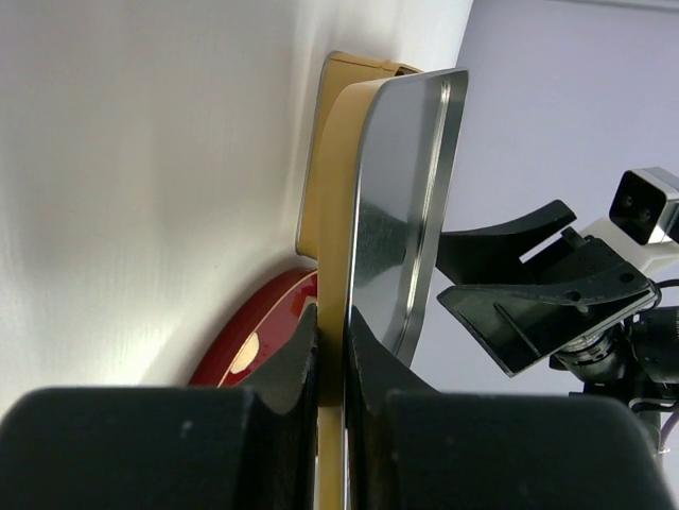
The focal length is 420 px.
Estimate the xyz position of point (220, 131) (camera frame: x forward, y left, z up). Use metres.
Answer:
(0.242, 0.070, 0.073)

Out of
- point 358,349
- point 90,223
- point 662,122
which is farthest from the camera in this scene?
point 662,122

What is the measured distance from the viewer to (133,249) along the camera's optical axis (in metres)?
0.211

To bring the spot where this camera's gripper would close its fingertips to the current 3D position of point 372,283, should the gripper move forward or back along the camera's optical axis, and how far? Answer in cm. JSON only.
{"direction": "forward", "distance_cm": 5.4}

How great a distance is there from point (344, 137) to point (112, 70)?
12.7 centimetres

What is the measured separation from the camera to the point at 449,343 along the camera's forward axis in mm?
995

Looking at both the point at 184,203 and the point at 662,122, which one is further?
the point at 662,122

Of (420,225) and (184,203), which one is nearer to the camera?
(184,203)

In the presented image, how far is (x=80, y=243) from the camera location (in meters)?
0.183

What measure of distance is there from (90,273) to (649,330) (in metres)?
0.363

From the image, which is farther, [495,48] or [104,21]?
[495,48]

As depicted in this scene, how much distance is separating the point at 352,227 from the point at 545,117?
2.687 ft

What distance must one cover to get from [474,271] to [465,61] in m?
0.644

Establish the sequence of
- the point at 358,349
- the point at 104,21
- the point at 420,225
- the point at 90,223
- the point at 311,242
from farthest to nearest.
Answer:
the point at 311,242 > the point at 420,225 > the point at 90,223 > the point at 104,21 > the point at 358,349

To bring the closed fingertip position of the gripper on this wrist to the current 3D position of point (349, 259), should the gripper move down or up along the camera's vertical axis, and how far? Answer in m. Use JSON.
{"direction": "up", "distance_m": 0.018}

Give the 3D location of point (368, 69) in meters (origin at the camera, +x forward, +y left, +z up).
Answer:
(0.314, -0.021, 0.142)

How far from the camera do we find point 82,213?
0.179 metres

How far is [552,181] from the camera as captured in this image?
2.644 ft

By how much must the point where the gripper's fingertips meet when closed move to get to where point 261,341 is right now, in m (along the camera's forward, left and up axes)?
(0.223, 0.067, -0.057)

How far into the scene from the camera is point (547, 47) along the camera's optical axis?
74.8cm

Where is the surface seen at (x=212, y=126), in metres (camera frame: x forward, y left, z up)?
(0.235, 0.072, 0.074)

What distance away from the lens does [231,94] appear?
0.789 ft

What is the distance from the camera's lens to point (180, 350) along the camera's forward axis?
0.275 metres

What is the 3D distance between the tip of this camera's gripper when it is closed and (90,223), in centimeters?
11.8

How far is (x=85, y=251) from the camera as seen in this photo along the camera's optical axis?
18.6cm

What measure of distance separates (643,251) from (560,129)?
0.593 meters

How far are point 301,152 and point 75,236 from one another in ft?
0.636
